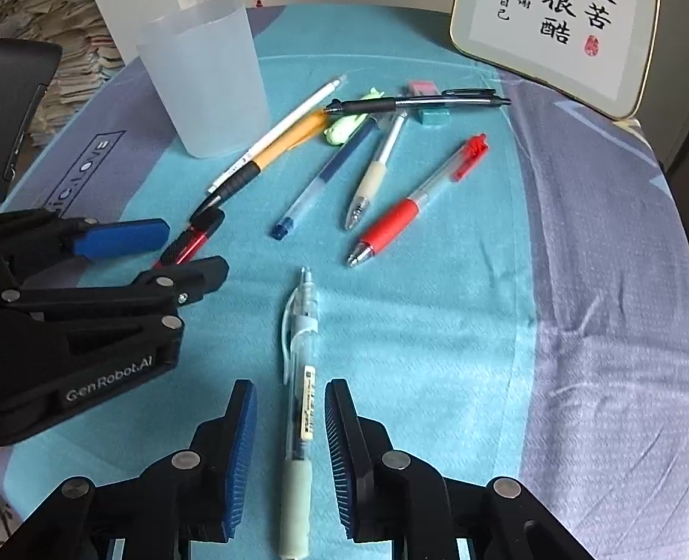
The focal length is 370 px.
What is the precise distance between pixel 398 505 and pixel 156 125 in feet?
1.030

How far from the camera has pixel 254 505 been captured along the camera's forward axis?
126 millimetres

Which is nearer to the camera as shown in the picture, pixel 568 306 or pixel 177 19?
pixel 568 306

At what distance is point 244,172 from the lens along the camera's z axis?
211 millimetres

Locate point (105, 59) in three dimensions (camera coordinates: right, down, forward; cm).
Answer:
(-66.6, -66.5, 77.2)

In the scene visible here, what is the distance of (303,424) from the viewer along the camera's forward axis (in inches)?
5.44

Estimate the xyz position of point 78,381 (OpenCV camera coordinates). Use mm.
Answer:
(-68, 26, 74)

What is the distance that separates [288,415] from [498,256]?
0.129 metres

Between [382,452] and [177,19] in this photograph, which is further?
[177,19]

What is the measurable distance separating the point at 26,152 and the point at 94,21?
3.326ft

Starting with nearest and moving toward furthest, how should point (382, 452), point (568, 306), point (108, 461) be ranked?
point (382, 452) < point (108, 461) < point (568, 306)

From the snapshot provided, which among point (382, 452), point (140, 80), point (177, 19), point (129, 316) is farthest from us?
point (140, 80)

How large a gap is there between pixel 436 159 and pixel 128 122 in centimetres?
26.6

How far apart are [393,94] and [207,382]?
241 mm

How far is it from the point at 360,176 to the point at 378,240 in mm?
54

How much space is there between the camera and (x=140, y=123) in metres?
0.268

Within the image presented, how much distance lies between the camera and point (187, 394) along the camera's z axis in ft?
0.494

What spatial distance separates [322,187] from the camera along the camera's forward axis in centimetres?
20.8

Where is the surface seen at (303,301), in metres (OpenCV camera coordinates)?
(-0.018, 0.010, 0.166)

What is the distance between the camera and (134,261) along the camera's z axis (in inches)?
7.42

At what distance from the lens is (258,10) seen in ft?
1.318

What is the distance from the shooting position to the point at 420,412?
0.144 m

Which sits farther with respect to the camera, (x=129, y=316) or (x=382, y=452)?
(x=129, y=316)
